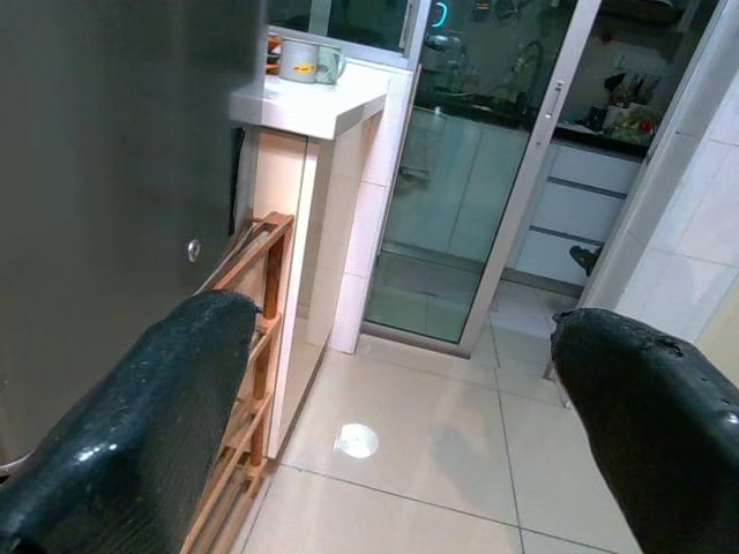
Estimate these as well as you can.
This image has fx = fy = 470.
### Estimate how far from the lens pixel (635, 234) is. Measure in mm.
1180 millimeters

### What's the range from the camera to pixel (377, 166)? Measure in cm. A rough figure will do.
115 centimeters

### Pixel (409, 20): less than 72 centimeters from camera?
no

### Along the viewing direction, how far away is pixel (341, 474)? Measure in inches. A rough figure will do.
40 inches

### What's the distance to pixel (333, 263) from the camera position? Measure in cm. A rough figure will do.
106 centimeters

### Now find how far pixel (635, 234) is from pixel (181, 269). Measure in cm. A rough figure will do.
114 centimeters

